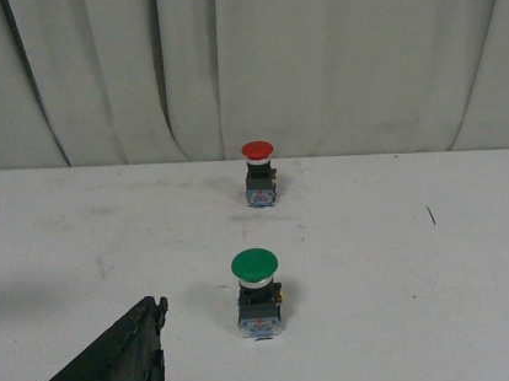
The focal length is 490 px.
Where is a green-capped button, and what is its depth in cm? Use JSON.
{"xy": [253, 266], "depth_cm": 40.1}
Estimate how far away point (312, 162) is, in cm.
70.5
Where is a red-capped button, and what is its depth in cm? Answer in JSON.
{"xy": [256, 151], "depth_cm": 58.3}
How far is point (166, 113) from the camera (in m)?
0.672
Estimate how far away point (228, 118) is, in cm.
67.2
